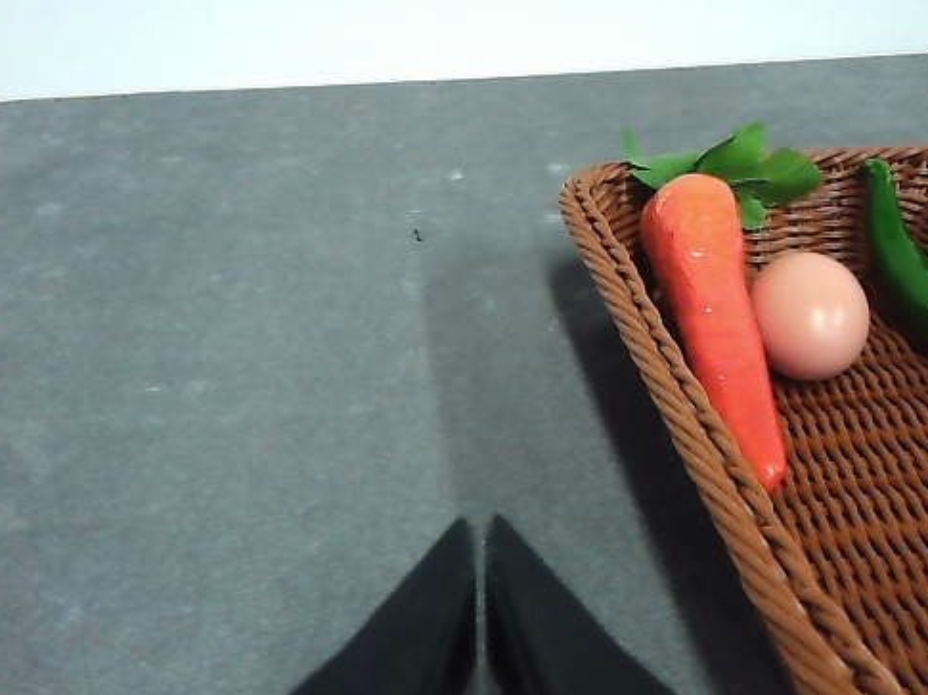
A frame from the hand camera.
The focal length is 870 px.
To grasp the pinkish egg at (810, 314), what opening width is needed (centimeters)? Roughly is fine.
4 cm

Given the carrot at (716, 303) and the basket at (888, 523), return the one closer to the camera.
The basket

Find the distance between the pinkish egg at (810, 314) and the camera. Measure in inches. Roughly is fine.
12 in

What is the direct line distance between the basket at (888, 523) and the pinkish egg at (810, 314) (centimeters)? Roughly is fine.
8 cm

